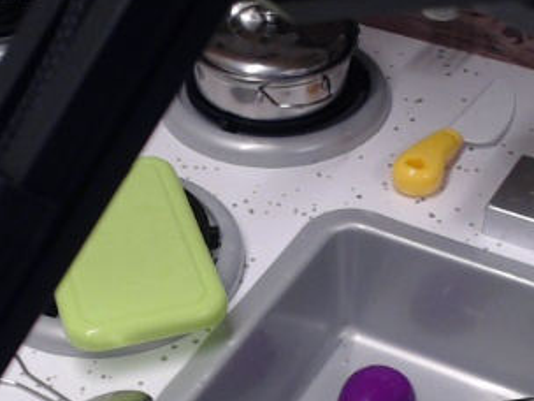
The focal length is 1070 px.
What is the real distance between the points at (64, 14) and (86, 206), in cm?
3.1
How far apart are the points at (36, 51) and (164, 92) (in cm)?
2.1
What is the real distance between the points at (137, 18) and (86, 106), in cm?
1.6
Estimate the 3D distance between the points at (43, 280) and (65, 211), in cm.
1.3
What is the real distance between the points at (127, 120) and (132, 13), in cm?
1.8
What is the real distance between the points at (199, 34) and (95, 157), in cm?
2.6
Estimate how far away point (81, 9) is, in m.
0.168
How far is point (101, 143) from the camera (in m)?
0.174
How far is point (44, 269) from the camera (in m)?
0.180
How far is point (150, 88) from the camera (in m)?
0.175
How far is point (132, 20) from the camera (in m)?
0.165
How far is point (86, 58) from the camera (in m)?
0.165
